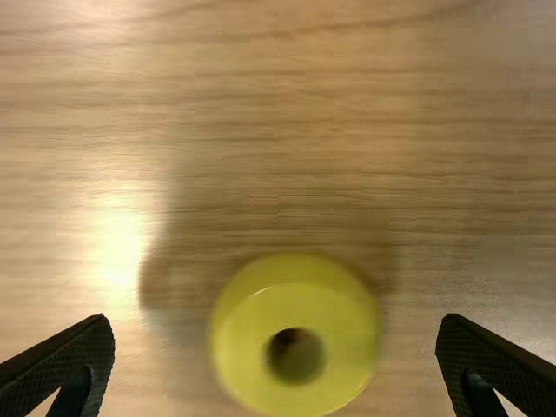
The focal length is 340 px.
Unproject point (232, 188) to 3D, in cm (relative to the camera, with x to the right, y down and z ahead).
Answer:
(-1.2, -0.7, 10.1)

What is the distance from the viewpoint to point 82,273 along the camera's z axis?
0.108m

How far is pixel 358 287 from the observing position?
3.78 inches

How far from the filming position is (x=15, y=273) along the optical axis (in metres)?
0.108

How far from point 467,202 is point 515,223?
0.017 m

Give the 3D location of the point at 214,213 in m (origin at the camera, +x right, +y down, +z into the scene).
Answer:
(-0.018, 0.001, 0.102)

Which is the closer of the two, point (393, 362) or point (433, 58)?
point (433, 58)

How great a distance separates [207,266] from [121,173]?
38 millimetres

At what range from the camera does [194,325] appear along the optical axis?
112 millimetres

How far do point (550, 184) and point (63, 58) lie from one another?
0.475 ft

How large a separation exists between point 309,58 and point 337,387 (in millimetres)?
91

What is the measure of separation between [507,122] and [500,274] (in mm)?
47

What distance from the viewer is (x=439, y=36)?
0.090 metres

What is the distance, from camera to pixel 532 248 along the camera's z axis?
0.104m

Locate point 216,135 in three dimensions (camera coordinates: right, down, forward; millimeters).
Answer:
(-16, -22, 97)

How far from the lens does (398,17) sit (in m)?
0.089

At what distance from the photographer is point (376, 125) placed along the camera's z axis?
3.77 inches

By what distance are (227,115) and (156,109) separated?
0.020m

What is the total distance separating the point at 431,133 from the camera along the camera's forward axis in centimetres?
9.6

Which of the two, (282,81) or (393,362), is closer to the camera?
(282,81)
